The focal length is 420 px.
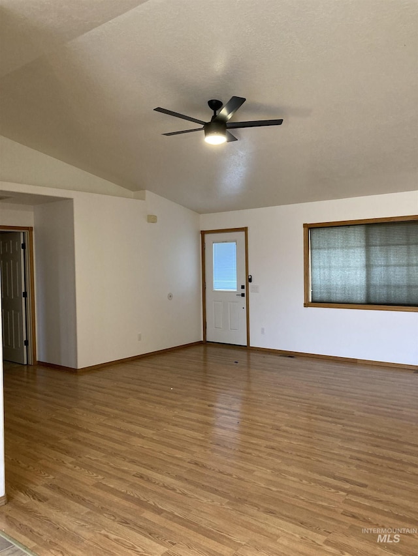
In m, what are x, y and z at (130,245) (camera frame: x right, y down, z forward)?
(-1.23, -0.51, 6.59)

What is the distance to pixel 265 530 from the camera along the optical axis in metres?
2.33

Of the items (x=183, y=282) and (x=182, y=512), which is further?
(x=183, y=282)

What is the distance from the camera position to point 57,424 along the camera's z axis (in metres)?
3.99

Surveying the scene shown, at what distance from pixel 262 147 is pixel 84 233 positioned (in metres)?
2.75

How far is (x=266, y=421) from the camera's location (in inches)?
156

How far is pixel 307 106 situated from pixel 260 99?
47 cm

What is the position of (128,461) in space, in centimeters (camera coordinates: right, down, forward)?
(-61, 139, 319)

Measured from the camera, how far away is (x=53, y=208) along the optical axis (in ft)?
20.2

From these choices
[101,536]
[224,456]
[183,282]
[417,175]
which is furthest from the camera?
[183,282]

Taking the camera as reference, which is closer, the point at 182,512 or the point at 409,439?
the point at 182,512

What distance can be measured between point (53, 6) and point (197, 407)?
3.62m

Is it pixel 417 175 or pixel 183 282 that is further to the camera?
pixel 183 282

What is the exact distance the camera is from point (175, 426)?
388 centimetres

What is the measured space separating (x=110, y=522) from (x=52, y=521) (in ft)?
1.11

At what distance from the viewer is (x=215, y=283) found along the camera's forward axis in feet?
25.9

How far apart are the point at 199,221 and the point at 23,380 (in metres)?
4.10

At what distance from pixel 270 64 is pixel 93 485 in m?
3.47

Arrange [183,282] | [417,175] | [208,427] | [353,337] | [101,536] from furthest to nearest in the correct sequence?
[183,282]
[353,337]
[417,175]
[208,427]
[101,536]

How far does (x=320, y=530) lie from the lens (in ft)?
7.60

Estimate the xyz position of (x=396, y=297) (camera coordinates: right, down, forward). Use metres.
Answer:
(2.64, 0.28, 5.93)

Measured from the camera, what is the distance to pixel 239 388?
5.06m

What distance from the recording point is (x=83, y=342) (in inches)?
234
